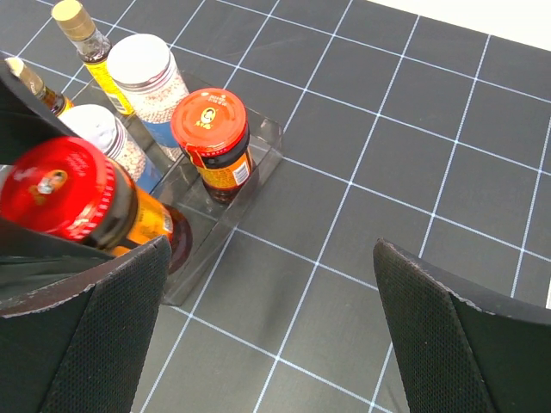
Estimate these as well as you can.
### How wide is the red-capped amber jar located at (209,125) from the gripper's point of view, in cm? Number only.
5.9

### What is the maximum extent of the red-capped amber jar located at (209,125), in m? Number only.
0.106

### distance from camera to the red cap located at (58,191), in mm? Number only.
175

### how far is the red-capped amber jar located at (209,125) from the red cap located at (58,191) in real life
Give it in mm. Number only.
140

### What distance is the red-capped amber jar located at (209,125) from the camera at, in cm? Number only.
28.7

